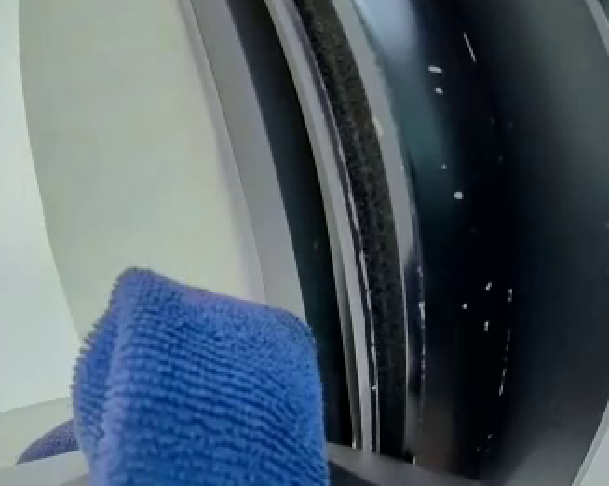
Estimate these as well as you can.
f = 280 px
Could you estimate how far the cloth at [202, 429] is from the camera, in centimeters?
4.2 centimetres
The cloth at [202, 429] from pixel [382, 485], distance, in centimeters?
5.6 centimetres
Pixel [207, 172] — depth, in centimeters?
12.6 centimetres
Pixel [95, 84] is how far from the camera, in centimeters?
10.2 centimetres
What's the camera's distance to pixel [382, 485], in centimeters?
6.2 centimetres
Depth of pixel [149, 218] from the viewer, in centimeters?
11.6 centimetres
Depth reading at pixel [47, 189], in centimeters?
9.4 centimetres
